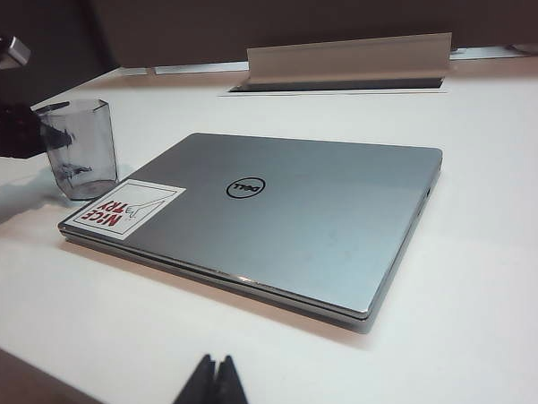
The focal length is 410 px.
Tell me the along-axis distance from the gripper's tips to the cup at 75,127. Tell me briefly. 14.5 in forward.
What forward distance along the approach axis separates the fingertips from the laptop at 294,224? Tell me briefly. 8.9 in more.
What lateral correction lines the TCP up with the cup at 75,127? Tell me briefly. For the cup at 75,127: 7.8 in left.
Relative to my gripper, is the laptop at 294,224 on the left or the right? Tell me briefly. Looks like right.
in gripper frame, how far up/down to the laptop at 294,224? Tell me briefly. The gripper should go 4.1 in down.
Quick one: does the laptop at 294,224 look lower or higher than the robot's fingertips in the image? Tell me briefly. The laptop at 294,224 is higher in the image.
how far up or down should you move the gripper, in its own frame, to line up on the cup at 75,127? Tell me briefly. The gripper should go 2.9 in down.
